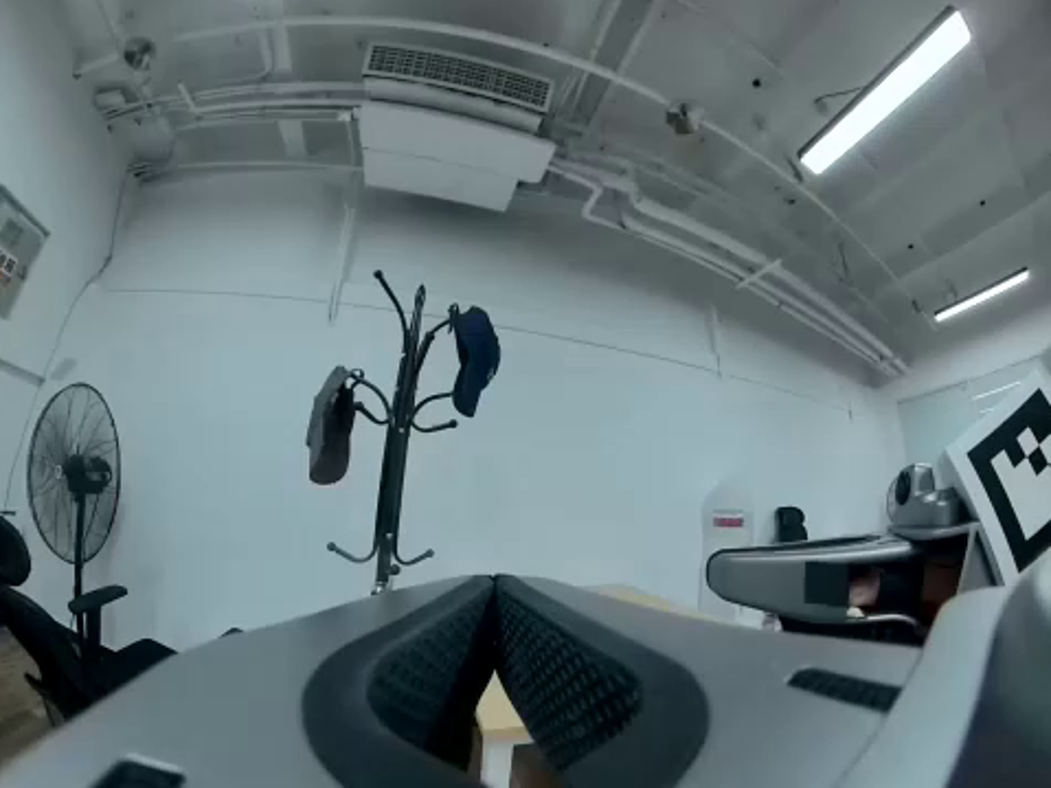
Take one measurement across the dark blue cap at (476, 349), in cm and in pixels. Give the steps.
Real size ≈ 27.6 cm
Edge pixels: (475, 305), (478, 406)
Apparent size = √((478 − 475)² + (406 − 305)²) = 101 px
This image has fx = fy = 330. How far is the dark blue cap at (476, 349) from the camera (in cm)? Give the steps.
Depth = focal length × real size / apparent size = 330 × 27.6 / 101 = 90.2 cm
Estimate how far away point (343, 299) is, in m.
1.771
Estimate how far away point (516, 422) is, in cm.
185.9
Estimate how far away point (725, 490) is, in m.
2.037
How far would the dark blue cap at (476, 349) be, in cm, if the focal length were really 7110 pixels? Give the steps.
Depth = focal length × real size / apparent size = 7110 × 27.6 / 101 = 1942.9 cm
